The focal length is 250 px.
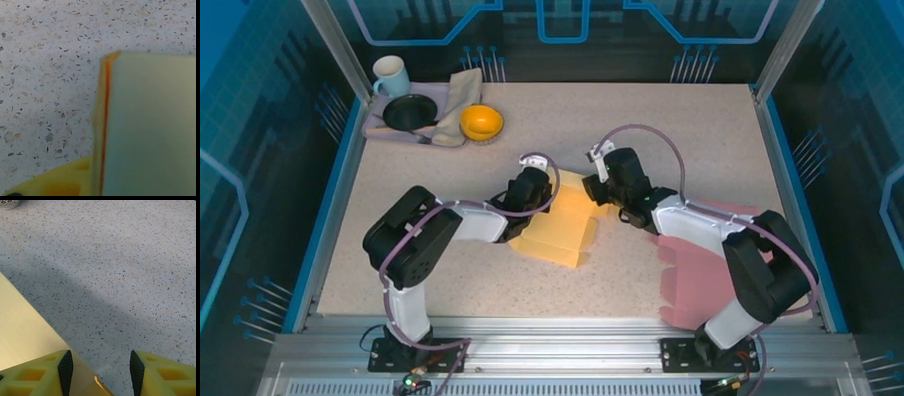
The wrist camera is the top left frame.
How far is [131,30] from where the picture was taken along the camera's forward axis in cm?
17.0

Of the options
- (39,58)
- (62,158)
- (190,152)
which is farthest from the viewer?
(39,58)

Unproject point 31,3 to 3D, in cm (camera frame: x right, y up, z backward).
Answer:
(-5.1, 7.2, -18.6)

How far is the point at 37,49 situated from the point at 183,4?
11.1 cm

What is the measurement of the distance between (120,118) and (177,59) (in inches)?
0.60

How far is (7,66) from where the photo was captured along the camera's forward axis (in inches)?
6.44

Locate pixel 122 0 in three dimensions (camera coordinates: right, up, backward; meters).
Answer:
(0.018, 0.074, -0.182)

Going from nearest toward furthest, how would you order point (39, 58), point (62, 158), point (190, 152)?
point (190, 152), point (62, 158), point (39, 58)

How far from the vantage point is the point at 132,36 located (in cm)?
16.8

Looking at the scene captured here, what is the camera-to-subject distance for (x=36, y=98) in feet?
0.50

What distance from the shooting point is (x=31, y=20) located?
17.9cm

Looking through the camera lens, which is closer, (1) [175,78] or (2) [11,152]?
(1) [175,78]

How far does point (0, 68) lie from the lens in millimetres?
163

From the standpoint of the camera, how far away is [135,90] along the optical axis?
0.05m

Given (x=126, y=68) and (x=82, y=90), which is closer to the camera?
(x=126, y=68)

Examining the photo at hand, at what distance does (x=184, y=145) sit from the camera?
4.5 cm

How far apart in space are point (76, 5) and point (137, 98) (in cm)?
15.5

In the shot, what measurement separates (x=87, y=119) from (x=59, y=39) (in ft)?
0.20

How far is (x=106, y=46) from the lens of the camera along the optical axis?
0.17m

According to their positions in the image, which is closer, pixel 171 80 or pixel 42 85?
pixel 171 80

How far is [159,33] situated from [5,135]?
0.12m

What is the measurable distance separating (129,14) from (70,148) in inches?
4.07

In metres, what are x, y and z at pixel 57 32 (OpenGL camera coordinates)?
(-0.029, 0.046, -0.173)
